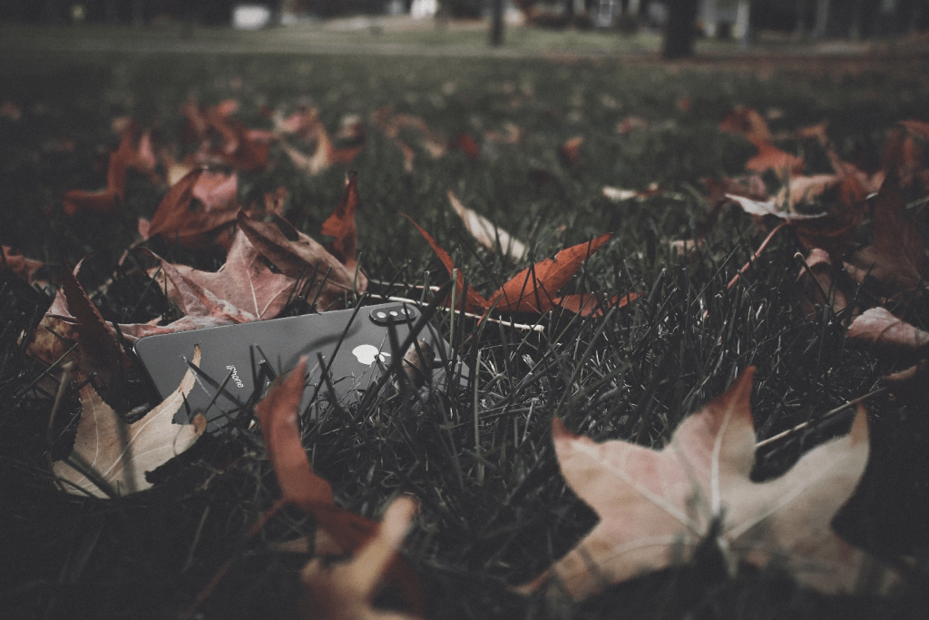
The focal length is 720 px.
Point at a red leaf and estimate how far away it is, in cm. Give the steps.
Pixel: (543, 279)
Edges: (499, 310), (611, 234)
Span in pixels = √((611 − 499)² + (310 − 234)²) = 135 px
Real span ≈ 7.2 cm
Distance from the camera = focal length × real span / span in pixels = 720 × 7.2 / 135 = 38.4 cm
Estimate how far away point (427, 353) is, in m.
0.354
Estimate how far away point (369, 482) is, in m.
0.302
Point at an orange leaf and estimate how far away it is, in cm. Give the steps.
Pixel: (290, 443)
Edges: (278, 380), (307, 510)
Span in pixels = √((307 − 278)² + (510 − 380)²) = 133 px
Real span ≈ 4.4 cm
Distance from the camera = focal length × real span / span in pixels = 720 × 4.4 / 133 = 23.8 cm
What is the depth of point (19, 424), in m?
0.328
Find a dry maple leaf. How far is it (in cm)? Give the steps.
Pixel: (708, 496)
Edges: (578, 496), (843, 504)
Span in pixels = √((843 − 578)² + (504 − 496)²) = 265 px
Real span ≈ 9.1 cm
Distance from the camera = focal length × real span / span in pixels = 720 × 9.1 / 265 = 24.7 cm
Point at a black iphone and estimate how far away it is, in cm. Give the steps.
Pixel: (282, 348)
Edges: (146, 370), (447, 345)
Span in pixels = √((447 − 146)² + (370 − 345)²) = 302 px
Real span ≈ 15.0 cm
Distance from the camera = focal length × real span / span in pixels = 720 × 15.0 / 302 = 35.8 cm
